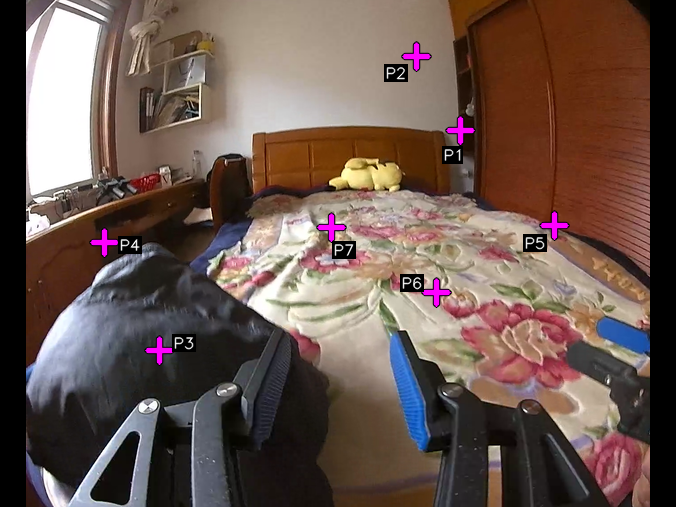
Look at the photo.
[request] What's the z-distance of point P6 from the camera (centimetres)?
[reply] Around 57.8cm.
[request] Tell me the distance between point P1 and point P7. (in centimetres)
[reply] Straight line: 152.5cm.
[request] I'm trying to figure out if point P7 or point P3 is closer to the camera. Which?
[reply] It looks like point P3 is nearer.
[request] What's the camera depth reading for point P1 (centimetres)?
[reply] I'd say 188.7cm.
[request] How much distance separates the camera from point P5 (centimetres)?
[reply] About 101.5cm from the camera.
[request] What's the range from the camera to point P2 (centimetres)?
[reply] About 169.6cm from the camera.
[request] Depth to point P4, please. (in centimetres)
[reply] Roughly 82.1cm.
